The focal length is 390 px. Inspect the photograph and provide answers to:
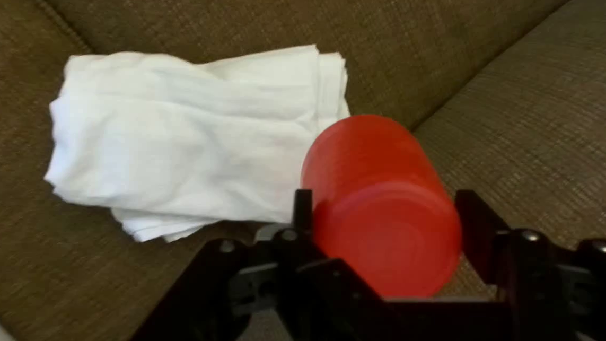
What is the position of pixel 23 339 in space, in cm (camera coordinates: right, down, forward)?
(-24.0, 14.6, 34.0)

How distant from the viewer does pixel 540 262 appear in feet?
0.33

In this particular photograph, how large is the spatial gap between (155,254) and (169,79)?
168 millimetres

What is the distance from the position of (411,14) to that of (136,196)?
24.9 centimetres

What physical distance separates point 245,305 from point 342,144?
0.09 m

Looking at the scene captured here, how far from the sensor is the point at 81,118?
244 millimetres

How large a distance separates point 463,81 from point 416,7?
0.09 meters

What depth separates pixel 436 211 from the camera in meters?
0.14

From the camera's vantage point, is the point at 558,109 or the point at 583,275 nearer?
the point at 583,275

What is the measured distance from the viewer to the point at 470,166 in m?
0.28

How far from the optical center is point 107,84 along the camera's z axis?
0.24 m

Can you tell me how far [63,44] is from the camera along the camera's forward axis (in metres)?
0.27

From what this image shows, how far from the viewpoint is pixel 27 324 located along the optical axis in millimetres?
335

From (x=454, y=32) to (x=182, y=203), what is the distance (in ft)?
0.85

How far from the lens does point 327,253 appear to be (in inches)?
5.61

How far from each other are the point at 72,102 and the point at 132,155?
1.86 inches

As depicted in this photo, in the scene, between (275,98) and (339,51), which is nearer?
(275,98)

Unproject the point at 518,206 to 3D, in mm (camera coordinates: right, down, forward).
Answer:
(138, 23, 247)

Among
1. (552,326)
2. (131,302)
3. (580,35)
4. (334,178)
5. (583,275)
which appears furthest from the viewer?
(131,302)

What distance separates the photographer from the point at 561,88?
28.1 cm

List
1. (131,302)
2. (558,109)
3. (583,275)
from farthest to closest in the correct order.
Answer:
(131,302) > (558,109) > (583,275)

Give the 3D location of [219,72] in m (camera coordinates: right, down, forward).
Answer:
(-0.054, -0.064, 0.256)
